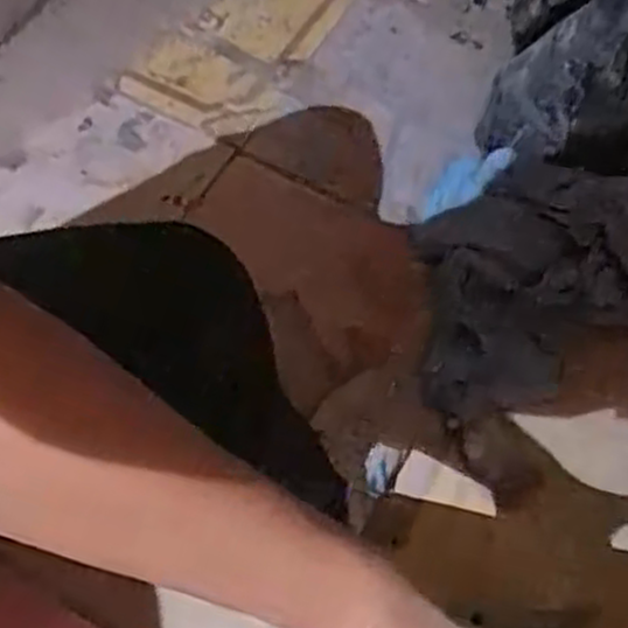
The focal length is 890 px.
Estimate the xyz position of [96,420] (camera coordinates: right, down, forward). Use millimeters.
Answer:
(-75, 37, 318)

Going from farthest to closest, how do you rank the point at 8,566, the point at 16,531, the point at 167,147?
the point at 167,147 → the point at 8,566 → the point at 16,531

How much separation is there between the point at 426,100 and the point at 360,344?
327 mm

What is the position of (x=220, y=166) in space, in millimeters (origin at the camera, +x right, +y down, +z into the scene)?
(-114, -181, 1096)

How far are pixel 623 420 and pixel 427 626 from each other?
0.621 metres

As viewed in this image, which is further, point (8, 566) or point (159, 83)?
point (159, 83)

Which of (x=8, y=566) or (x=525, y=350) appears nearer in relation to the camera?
(x=8, y=566)

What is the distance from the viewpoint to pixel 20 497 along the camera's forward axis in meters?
0.323

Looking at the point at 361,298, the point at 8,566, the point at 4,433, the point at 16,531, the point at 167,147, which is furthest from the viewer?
the point at 167,147

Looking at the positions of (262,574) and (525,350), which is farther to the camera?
(525,350)

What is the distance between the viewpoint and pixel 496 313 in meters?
0.948

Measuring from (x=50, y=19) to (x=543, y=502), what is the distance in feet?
2.881

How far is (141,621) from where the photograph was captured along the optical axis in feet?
1.547

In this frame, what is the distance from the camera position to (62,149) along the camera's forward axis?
3.734 ft

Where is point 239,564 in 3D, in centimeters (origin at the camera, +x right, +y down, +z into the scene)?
(-2.7, 9.4, 34.4)

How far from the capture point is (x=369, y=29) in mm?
1204

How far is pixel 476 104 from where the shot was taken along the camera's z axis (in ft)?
3.514

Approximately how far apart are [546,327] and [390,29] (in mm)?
501

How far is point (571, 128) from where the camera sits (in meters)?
0.919

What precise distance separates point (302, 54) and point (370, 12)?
5.41 inches

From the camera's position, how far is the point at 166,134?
1132 mm

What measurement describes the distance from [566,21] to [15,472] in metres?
0.704

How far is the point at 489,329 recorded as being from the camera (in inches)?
37.25
